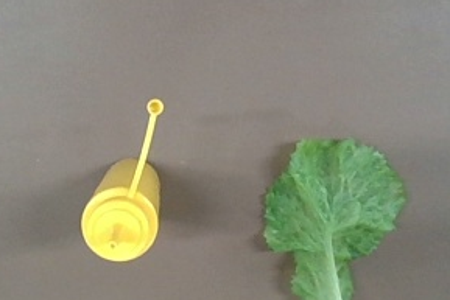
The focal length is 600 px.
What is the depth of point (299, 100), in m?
0.517
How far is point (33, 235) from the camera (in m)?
0.515
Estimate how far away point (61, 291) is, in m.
0.521
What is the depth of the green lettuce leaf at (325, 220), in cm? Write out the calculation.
Physical size ≈ 13.8 cm
Edge pixels: (294, 290), (360, 143)
Size in the image = √((360 - 294)² + (290 - 143)²) = 161 px
Depth = focal length · physical size / size in the image = 600 · 13.8 / 161 = 51.4 cm
